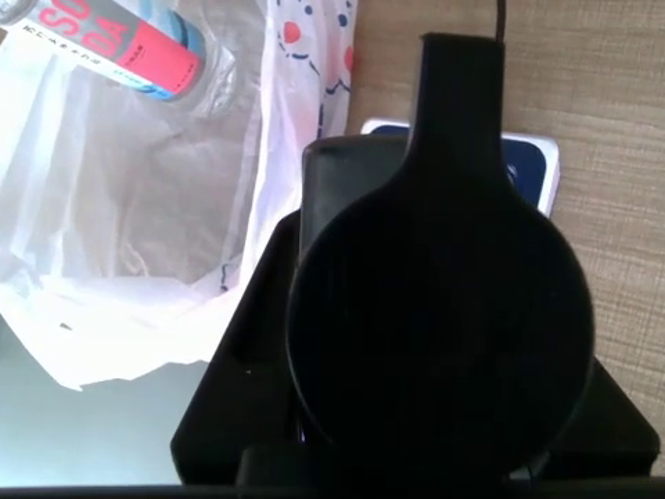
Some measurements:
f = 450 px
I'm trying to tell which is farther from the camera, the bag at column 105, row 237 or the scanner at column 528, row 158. the bag
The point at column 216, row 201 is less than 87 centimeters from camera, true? yes
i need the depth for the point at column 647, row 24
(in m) about 0.228 meters
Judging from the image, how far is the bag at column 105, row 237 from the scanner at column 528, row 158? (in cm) about 33.7 centimeters
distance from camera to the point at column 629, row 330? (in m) about 0.231 meters
